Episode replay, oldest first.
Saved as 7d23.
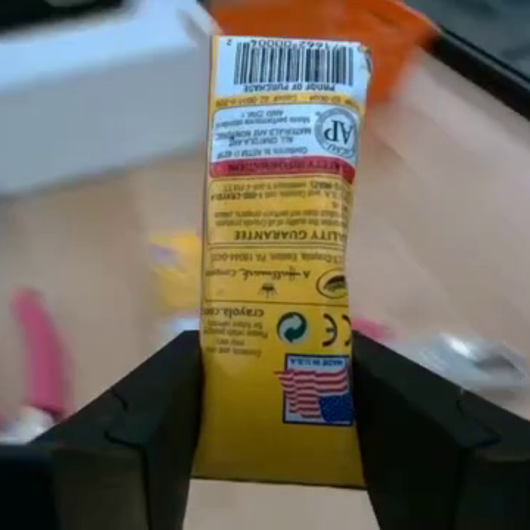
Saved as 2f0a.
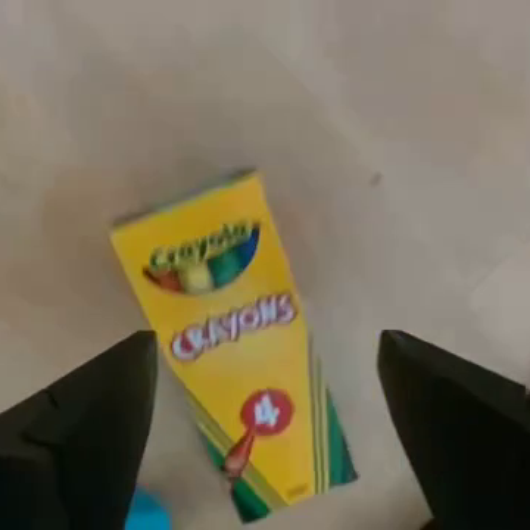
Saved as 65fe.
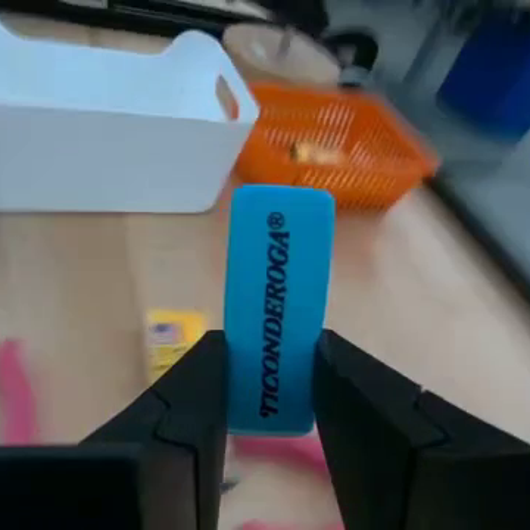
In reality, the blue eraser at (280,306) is 21mm wide.
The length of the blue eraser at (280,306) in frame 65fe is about 51mm.
